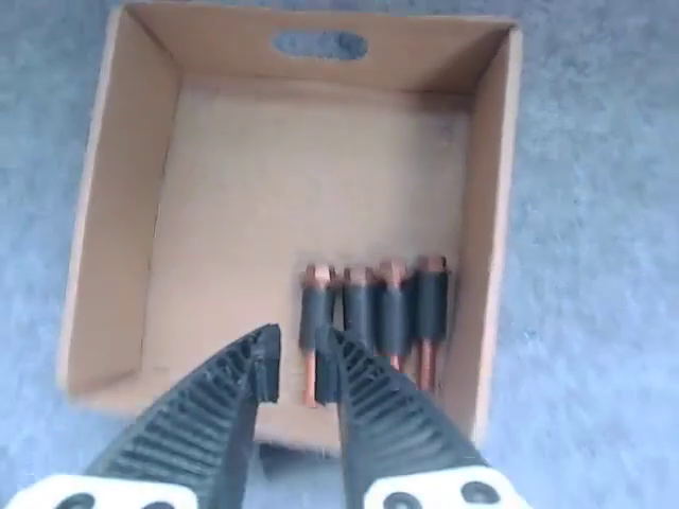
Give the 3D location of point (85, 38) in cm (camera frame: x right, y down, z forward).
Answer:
(-17.2, -14.2, 31.4)

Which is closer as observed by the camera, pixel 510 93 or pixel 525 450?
pixel 510 93

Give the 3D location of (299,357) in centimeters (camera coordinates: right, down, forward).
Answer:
(-2.8, 5.9, 27.2)

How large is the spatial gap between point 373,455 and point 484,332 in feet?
0.425

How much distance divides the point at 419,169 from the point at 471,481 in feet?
0.714

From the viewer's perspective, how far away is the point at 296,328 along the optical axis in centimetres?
27.4

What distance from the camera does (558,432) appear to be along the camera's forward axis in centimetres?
25.5

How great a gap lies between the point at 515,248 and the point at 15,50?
13.64 inches

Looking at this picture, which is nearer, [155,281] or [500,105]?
[500,105]

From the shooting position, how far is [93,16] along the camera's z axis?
31.5 centimetres

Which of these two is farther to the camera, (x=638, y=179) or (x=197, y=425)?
(x=638, y=179)

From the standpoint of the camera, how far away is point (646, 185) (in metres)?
0.259

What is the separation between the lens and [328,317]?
26.4 cm

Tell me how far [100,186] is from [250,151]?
0.287 ft

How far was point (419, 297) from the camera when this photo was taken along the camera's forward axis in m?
0.254

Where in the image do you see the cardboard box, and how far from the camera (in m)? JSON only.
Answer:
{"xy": [106, 211], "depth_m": 0.238}

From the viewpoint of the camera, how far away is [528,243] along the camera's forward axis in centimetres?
26.3

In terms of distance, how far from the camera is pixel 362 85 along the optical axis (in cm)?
28.4
